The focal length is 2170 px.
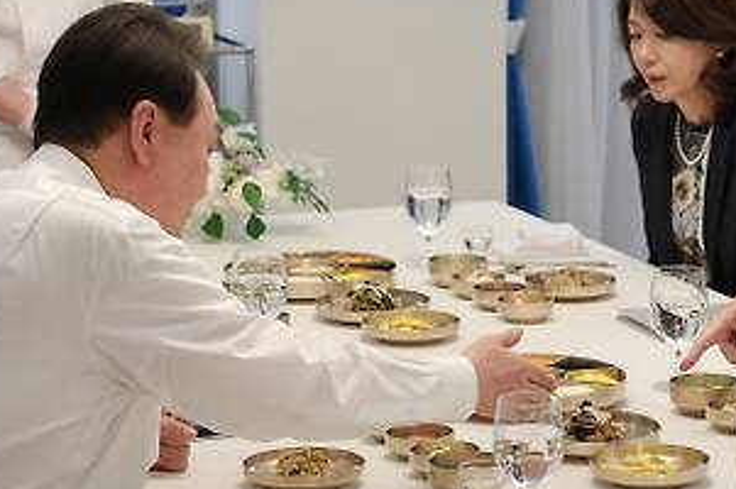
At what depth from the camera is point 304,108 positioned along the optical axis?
5576 millimetres

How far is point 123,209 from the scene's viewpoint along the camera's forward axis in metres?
2.36

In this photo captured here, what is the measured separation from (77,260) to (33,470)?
226mm

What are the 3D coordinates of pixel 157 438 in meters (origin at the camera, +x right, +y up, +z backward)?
(-0.24, -0.22, -2.48)

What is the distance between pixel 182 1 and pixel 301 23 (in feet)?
1.00

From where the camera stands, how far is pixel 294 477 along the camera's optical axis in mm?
2523

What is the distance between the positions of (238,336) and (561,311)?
3.83 ft

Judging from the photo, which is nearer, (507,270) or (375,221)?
(507,270)

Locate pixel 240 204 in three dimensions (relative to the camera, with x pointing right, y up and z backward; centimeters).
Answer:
(-24, 8, -407)

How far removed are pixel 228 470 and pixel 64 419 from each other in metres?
0.35

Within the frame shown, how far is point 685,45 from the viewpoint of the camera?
4.02 meters

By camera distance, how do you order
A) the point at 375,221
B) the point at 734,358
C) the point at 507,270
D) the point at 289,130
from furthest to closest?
1. the point at 289,130
2. the point at 375,221
3. the point at 507,270
4. the point at 734,358

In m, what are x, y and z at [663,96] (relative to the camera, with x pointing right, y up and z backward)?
(0.56, 0.28, -4.09)

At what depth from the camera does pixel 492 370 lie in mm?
2592

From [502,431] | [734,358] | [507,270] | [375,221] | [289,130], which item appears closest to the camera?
[502,431]

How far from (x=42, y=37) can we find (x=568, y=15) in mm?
1797

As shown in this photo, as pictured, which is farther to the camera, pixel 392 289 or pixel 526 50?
pixel 526 50

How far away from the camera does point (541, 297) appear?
3.42 metres

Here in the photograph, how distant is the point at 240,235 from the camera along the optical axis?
4.17 m

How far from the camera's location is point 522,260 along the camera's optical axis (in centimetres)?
379

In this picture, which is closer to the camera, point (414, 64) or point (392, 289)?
point (392, 289)

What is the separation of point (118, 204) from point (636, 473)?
668 millimetres

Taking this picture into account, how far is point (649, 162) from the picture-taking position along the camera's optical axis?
4291mm
